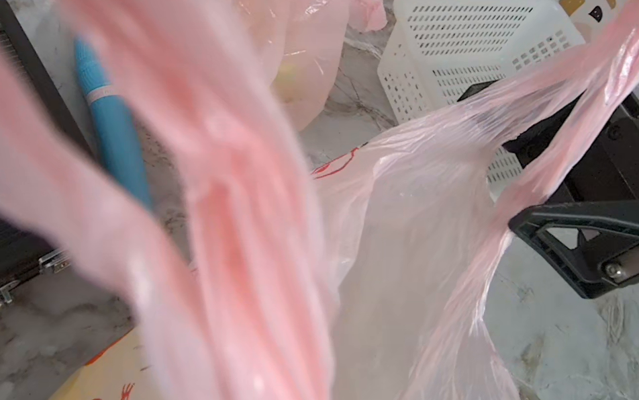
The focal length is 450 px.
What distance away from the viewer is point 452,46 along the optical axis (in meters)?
0.645

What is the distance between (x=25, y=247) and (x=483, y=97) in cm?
29.5

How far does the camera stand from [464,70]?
68.4 cm

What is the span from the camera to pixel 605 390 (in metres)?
0.606

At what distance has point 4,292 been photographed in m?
0.297

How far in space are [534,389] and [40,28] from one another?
633 millimetres

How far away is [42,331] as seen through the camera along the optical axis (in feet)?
1.112

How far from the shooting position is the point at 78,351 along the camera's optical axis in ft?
1.138

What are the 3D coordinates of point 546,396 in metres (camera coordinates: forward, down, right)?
(0.557, 0.202, 0.252)

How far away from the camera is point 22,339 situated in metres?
0.331

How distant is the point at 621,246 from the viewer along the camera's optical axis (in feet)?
0.736

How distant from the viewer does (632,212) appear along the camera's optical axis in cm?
21.1

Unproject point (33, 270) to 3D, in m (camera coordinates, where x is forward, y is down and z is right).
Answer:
(0.311, 0.045, -0.202)

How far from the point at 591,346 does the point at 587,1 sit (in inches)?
21.72

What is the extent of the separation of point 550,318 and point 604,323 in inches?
4.05

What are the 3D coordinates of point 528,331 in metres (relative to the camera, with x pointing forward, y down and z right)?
(0.577, 0.141, 0.245)

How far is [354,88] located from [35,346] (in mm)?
421
